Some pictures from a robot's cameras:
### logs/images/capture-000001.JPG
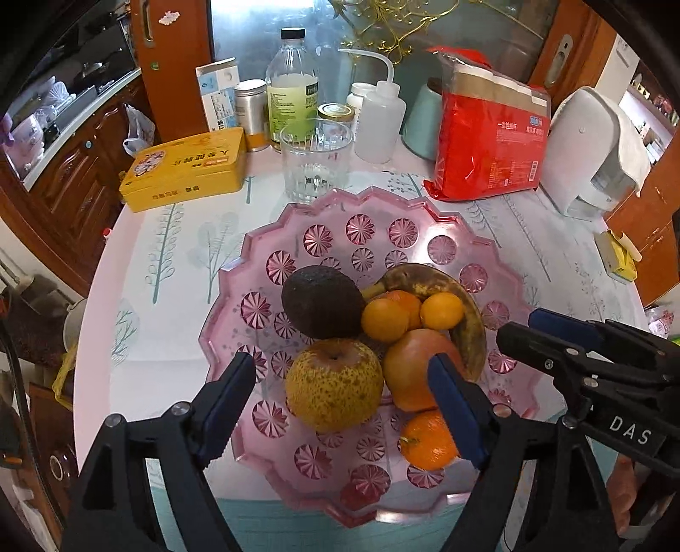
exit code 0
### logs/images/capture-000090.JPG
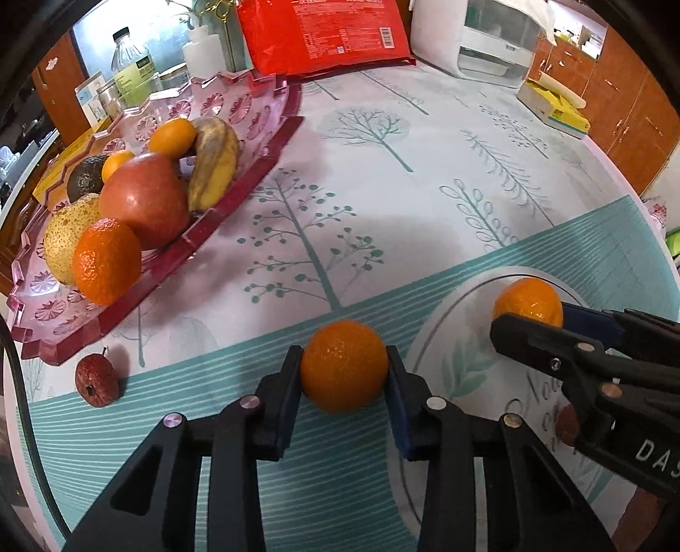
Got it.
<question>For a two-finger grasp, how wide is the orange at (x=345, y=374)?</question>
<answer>3.4 cm</answer>
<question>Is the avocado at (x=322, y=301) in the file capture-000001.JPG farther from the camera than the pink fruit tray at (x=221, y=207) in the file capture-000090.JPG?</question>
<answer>Yes</answer>
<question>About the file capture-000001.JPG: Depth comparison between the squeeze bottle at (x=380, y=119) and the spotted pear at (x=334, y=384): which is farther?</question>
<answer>The squeeze bottle</answer>
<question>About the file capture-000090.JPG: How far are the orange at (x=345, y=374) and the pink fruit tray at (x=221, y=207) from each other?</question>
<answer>7.6 cm</answer>
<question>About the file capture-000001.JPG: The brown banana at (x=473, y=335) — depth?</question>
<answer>20.0 cm</answer>
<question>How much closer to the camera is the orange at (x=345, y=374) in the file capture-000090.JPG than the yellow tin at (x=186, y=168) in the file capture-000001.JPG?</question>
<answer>17.6 cm</answer>
